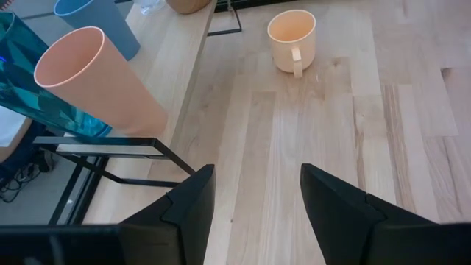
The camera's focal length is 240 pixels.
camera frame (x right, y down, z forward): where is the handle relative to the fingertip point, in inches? (3.6, -6.5, 12.0)
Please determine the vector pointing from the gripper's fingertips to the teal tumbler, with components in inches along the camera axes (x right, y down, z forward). (-9.3, -2.3, 5.6)
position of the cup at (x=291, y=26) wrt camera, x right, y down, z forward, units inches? (4.2, -8.4, 18.3)
